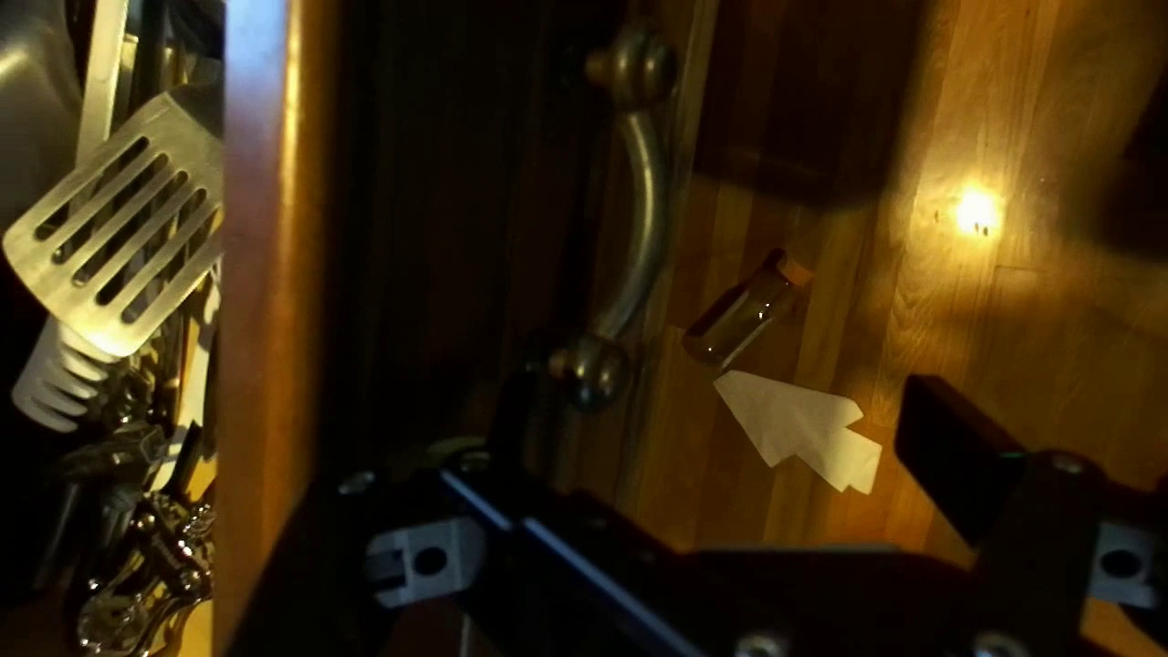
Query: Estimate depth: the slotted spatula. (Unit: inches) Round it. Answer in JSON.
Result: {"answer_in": 10}
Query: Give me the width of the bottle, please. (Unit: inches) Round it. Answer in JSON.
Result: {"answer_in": 3}
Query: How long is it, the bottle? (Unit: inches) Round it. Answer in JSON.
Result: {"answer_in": 8}
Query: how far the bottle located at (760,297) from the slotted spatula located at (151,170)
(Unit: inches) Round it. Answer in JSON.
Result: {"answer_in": 31}
